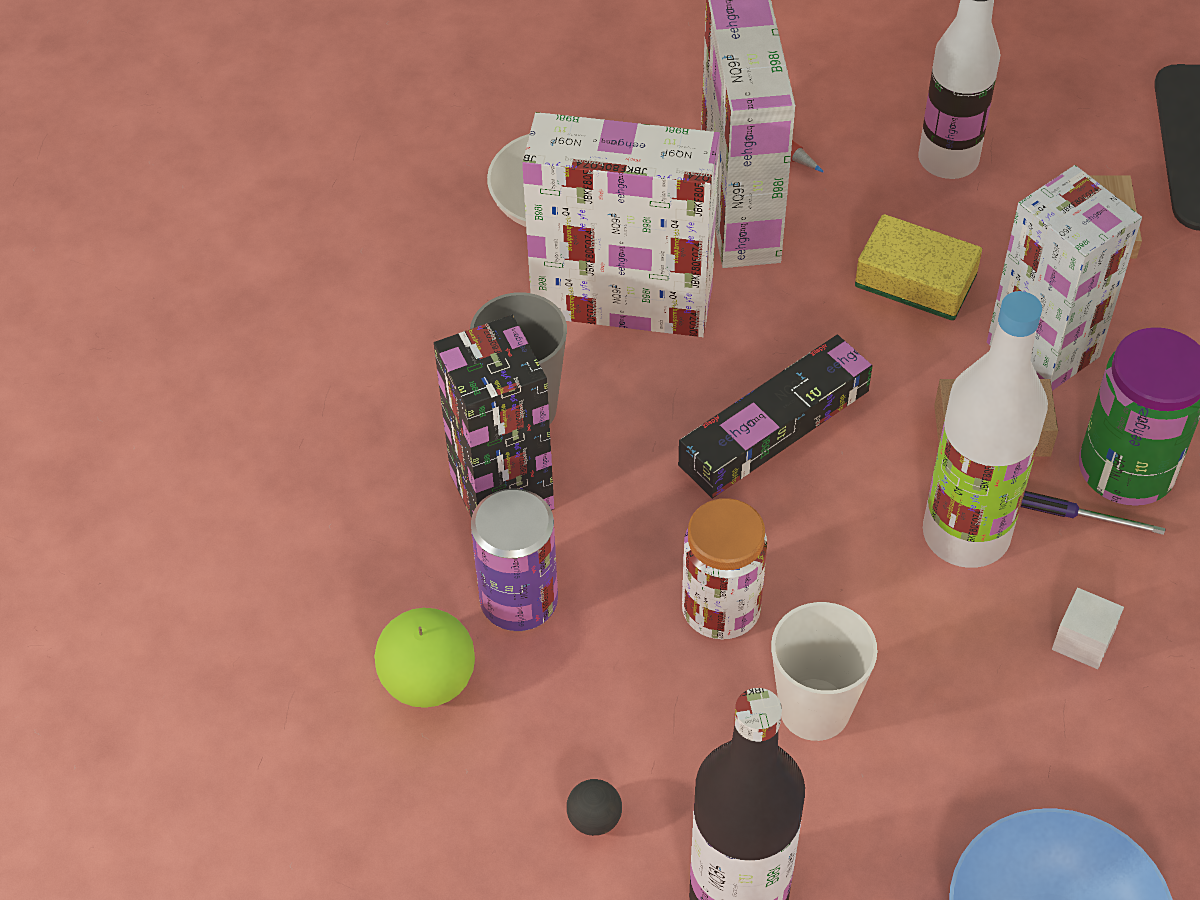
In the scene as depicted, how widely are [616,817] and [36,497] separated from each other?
1.968ft

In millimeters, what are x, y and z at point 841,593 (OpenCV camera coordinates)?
(203, 121, 1708)

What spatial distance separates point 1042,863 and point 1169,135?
2.619ft

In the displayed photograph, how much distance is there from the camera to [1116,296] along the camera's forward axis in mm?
1777

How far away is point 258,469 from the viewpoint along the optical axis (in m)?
1.79

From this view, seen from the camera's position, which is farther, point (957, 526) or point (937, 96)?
point (937, 96)

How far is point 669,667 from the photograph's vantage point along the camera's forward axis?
65.71 inches

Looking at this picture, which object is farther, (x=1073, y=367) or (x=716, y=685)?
(x=1073, y=367)

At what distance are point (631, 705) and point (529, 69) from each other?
74.0cm

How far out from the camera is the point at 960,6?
6.024 feet

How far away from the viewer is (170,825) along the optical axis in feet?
5.23

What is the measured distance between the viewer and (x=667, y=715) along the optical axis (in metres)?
1.64

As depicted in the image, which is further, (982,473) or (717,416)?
(717,416)

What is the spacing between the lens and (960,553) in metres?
1.71

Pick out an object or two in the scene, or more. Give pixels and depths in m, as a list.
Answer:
- jar (723, 568): 1.593 m

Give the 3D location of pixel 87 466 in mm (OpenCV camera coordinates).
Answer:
(-453, 15, 1794)

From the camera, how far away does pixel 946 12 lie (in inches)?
83.33

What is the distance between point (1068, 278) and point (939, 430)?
179 millimetres
